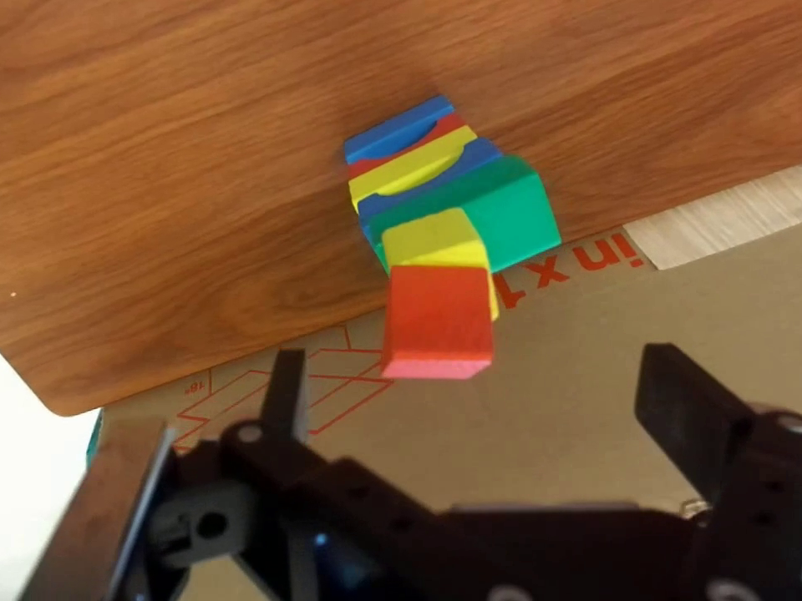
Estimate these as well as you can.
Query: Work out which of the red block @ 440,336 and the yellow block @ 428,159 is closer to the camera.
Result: The closer one is the red block.
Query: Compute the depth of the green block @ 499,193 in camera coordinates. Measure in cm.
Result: Around 20.7 cm.
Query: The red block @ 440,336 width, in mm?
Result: Around 30 mm, I'd say.
